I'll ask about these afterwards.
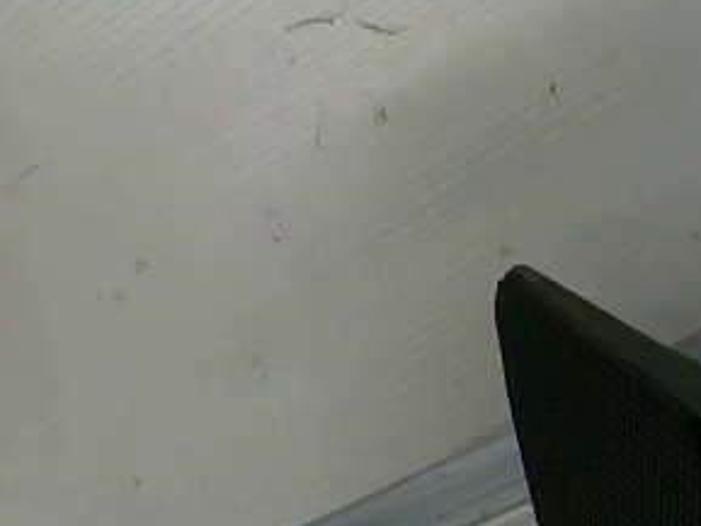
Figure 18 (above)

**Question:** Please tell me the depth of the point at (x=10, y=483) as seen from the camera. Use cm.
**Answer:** approximately 35.5 cm

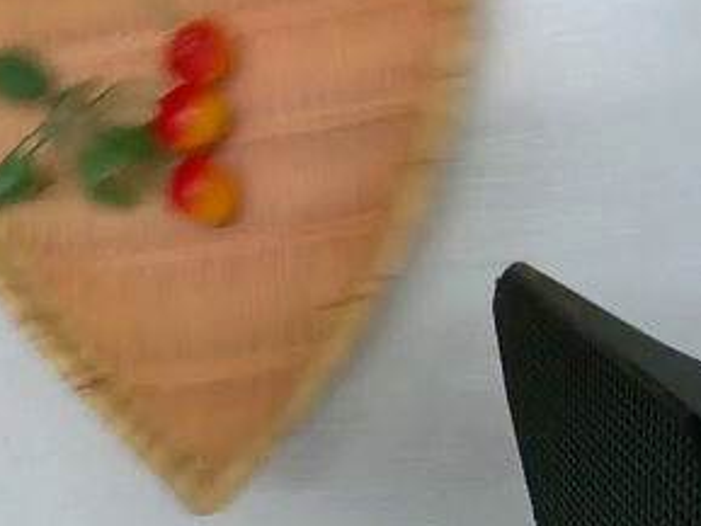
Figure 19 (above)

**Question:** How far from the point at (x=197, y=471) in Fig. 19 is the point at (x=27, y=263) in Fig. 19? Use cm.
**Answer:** approximately 10.2 cm

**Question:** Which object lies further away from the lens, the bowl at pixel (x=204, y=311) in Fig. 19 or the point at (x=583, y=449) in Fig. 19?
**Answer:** the bowl at pixel (x=204, y=311) in Fig. 19

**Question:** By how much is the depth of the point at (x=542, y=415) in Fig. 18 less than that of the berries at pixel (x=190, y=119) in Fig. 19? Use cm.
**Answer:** 20.3 cm

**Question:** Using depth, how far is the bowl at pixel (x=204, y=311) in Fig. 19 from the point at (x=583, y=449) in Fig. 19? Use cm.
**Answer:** approximately 24.3 cm

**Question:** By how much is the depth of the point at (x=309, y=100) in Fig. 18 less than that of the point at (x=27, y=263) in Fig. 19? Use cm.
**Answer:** 5.8 cm

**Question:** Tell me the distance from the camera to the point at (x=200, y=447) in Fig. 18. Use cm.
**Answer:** approximately 33.2 cm

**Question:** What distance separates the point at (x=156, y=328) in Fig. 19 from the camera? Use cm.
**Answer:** approximately 35.2 cm

